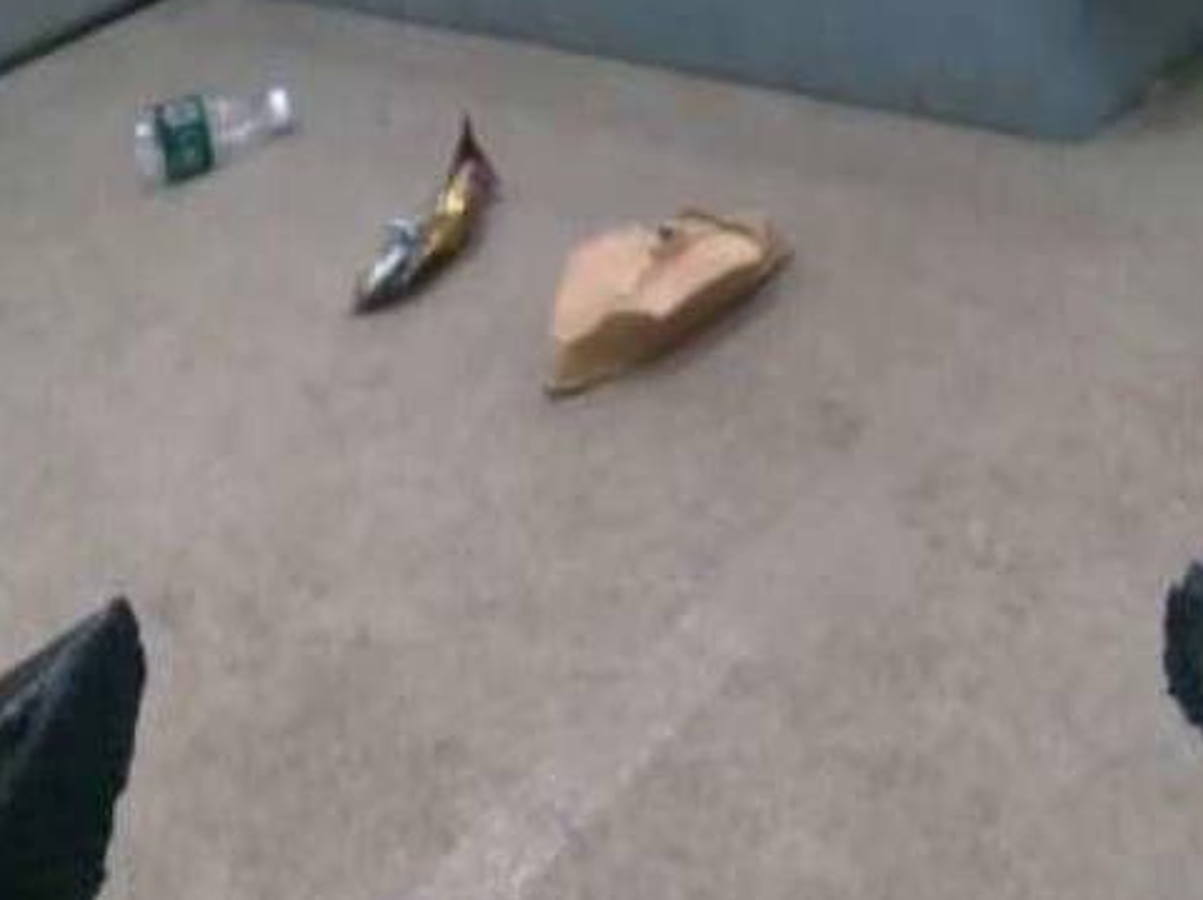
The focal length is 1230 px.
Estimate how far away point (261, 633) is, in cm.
69.9
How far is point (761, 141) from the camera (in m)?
1.06
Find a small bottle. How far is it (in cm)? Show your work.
Position in the image: (183, 138)
Endpoints: (136, 153), (290, 102)
Size in pixels = sqrt((290 - 136)^2 + (153 - 102)^2) = 162 px
Physical size: about 16.1 cm
Depth = focal length * physical size / size in pixels = 1230 * 16.1 / 162 = 122.2 cm
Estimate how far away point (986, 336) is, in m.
0.79
